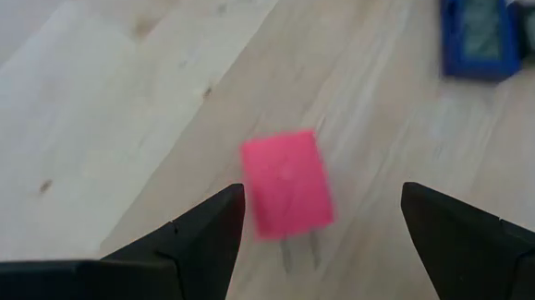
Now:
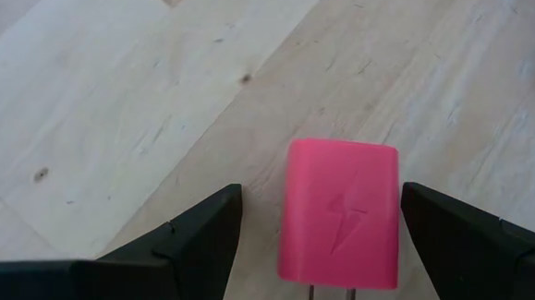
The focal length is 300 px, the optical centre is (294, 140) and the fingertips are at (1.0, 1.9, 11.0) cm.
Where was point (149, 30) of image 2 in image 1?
[123, 60]
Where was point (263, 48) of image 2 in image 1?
[220, 66]
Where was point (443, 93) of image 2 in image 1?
[360, 91]
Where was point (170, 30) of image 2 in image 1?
[141, 58]
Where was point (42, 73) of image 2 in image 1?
[35, 104]
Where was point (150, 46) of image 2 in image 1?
[125, 73]
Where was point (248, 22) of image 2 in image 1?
[205, 47]
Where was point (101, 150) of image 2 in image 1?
[94, 161]
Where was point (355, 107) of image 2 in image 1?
[296, 106]
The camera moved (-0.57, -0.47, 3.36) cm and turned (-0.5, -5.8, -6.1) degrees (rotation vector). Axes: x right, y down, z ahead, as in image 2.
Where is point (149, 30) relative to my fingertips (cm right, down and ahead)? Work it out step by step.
Same point in image 1: (123, 60)
Lens distortion: small
Corrected for the turn = (123, 60) rotated by (0.5, 5.8, 6.1) degrees = (170, 46)
Parallax in x = 170 - 149 = 21 px
Pixels from centre = 170 - 294 = -124 px
Depth = (focal length * move right - pixels from centre * move ahead) / parallax = (300 * (-0.57) - (-124) * 3.36) / 21 = (-171 - (-416.64)) / 21 = 245.64 / 21 = 11.7 cm
Right of the camera = (x - centre x) * depth / focal length = (149 - 294) * 11.7 / 300 = -5.7 cm
Down from the camera = (y - centre y) * depth / focal length = (30 - 140) * 11.7 / 300 = -4.3 cm
Offset = (right, down, depth) - fingertips = (-5.7, -4.3, 11.7) - (1.0, 1.9, 11.0) = (-6.7, -6.2, 0.7) cm
Between the fingers? no
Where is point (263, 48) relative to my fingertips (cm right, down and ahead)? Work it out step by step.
Same point in image 1: (220, 66)
Lens distortion: small
Corrected for the turn = (220, 66) rotated by (0.5, 5.8, 6.1) degrees = (260, 59)
Parallax in y = 59 - 48 = 11 px
Pixels from centre = 59 - 140 = -81 px
Depth = (focal length * move down - pixels from centre * move ahead) / parallax = (300 * (-0.47) - (-81) * 3.36) / 11 = (-141 - (-272.16)) / 11 = 131.16 / 11 = 11.9 cm
Right of the camera = (x - centre x) * depth / focal length = (263 - 294) * 11.9 / 300 = -1.2 cm
Down from the camera = (y - centre y) * depth / focal length = (48 - 140) * 11.9 / 300 = -3.6 cm
Offset = (right, down, depth) - fingertips = (-1.2, -3.6, 11.9) - (1.0, 1.9, 11.0) = (-2.2, -5.5, 0.9) cm
Between the fingers? no
